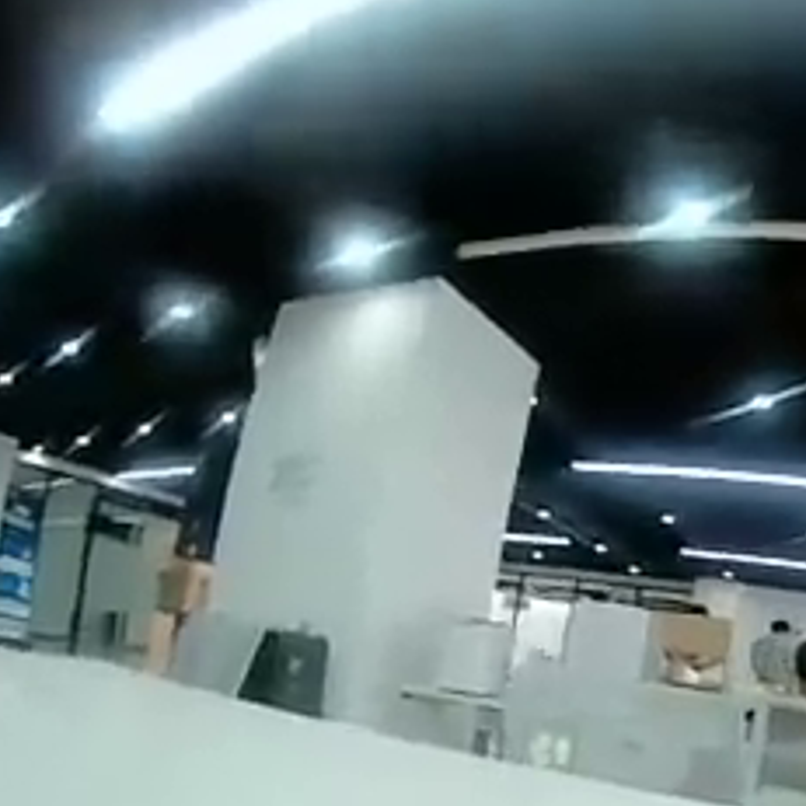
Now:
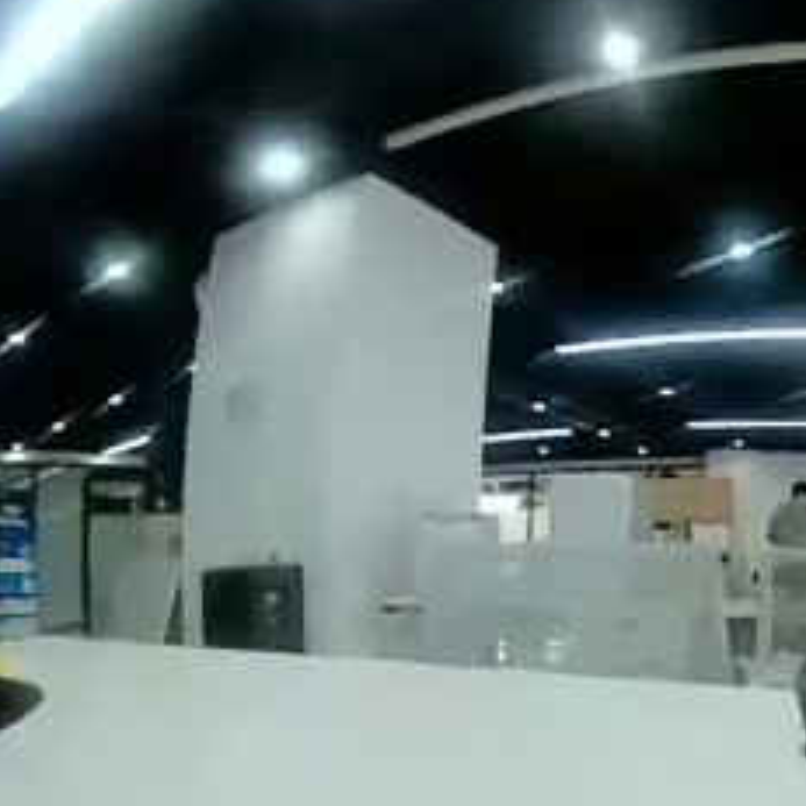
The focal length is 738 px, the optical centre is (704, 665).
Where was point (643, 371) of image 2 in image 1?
[650, 497]
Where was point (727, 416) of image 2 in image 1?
[721, 549]
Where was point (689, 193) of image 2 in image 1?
[722, 343]
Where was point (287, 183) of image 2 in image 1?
[361, 271]
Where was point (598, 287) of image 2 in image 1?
[623, 415]
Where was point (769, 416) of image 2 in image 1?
[761, 554]
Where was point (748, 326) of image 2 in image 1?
[755, 469]
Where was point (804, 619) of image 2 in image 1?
[788, 758]
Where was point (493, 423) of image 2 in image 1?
[509, 528]
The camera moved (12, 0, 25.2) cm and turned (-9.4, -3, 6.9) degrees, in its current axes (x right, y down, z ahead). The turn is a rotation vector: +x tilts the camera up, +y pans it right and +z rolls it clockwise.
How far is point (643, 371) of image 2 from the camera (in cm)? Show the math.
Same point in image 1: (650, 497)
Lens distortion: too large to triangulate
Depth by eye ~ 509.5 cm
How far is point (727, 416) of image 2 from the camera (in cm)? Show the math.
Same point in image 1: (721, 549)
Lens distortion: too large to triangulate
Depth by eye ~ 520.0 cm
